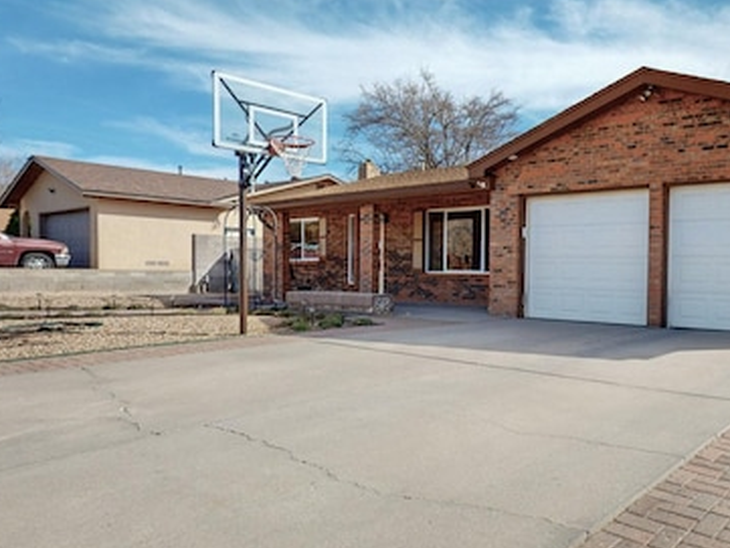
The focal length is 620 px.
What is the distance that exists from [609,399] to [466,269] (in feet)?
32.7

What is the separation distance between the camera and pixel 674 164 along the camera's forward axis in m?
9.92

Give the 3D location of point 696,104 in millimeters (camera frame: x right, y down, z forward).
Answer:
(5475, -2817, 9635)

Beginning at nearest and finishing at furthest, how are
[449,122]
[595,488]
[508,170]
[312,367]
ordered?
[595,488], [312,367], [508,170], [449,122]

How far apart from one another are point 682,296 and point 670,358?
11.1 ft

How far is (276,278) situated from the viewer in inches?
791

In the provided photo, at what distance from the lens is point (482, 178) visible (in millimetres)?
13039

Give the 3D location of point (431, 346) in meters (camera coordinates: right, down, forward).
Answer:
(0.95, 1.01, 8.56)

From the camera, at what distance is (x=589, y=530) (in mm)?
2824

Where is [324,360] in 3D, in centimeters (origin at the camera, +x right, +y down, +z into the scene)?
(-46, 106, 771)

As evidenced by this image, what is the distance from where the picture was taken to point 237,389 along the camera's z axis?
623 centimetres

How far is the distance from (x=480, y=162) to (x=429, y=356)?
625 centimetres

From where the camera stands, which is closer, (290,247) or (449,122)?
(290,247)

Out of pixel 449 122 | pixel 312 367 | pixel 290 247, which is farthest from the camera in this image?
pixel 449 122

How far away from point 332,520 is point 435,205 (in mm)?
13005

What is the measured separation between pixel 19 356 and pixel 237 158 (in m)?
4.97

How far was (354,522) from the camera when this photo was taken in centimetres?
308

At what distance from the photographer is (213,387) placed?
6355mm

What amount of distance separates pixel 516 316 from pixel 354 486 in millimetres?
9235

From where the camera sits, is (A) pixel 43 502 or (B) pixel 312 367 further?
(B) pixel 312 367

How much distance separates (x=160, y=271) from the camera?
22.7 m

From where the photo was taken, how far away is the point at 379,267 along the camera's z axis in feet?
55.5

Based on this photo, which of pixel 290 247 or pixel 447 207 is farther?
pixel 290 247
